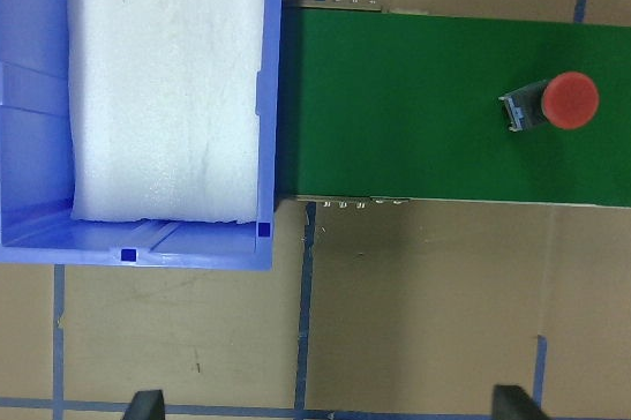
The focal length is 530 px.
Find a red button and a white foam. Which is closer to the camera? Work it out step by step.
Red button: pixel (570, 103), depth ~ 38.7 cm
White foam: pixel (167, 1), depth ~ 46.0 cm
Depths: 38.7 < 46.0
Closer: red button
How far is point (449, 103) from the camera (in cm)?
43.2
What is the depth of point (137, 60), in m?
0.463
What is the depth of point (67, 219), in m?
0.472
